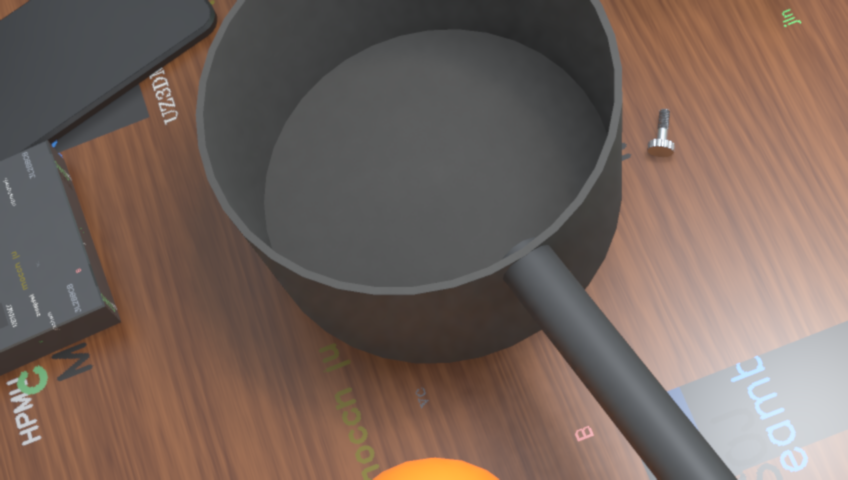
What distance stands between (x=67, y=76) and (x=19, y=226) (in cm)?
8.5

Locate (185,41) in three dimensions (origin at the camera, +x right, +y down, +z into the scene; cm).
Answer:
(-11.4, -9.5, 72.8)

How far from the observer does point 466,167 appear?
68.6 centimetres

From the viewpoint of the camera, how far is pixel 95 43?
0.734 metres

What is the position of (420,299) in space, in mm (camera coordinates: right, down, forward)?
(-1, 22, 575)

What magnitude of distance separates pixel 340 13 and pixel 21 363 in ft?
0.694

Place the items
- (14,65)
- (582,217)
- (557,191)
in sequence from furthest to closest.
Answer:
(14,65), (557,191), (582,217)

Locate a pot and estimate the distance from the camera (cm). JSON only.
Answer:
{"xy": [438, 183], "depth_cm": 68.5}

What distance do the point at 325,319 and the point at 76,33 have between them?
20.8 cm

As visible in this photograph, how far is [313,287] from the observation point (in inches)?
23.16

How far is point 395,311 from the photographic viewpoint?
590 mm

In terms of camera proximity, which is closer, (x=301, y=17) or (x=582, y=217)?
(x=582, y=217)

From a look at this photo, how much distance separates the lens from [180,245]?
2.285 ft

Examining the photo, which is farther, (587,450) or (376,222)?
(376,222)

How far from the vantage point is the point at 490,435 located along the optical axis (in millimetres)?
643

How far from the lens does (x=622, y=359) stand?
0.538m

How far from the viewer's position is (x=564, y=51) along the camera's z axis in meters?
0.679

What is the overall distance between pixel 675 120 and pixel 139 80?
0.831 feet
